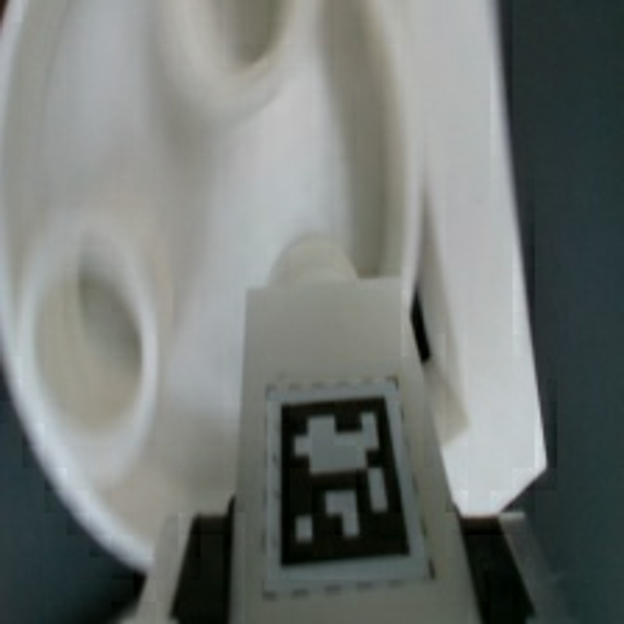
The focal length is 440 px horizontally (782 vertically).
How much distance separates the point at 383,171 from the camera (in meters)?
0.12

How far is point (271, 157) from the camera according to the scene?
0.12 m

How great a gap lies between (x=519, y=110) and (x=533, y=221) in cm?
2.2

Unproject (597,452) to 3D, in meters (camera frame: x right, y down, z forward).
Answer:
(0.107, 0.031, 0.168)

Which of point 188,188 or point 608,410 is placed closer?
point 188,188

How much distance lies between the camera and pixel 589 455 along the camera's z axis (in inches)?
6.61

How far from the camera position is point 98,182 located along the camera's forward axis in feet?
0.40

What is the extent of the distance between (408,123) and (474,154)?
1.7 centimetres

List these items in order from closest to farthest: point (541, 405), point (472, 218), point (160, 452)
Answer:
point (472, 218)
point (160, 452)
point (541, 405)

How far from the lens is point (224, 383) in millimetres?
136

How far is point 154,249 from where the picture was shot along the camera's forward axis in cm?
12.7

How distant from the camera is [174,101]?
0.397ft

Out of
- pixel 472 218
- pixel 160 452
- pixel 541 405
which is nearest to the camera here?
pixel 472 218

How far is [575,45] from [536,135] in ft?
0.06

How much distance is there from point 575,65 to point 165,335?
0.447 ft

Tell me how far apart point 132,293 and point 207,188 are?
0.091 feet

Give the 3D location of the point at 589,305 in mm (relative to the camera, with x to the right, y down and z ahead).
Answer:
(97, 0, 157)

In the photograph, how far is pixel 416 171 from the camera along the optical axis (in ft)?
0.37

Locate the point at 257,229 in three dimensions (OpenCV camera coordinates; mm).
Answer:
(-17, -13, 128)

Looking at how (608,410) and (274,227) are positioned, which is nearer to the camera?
(274,227)

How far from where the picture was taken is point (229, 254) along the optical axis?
128 mm

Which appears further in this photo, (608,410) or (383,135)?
(608,410)

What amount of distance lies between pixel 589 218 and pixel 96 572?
0.593ft
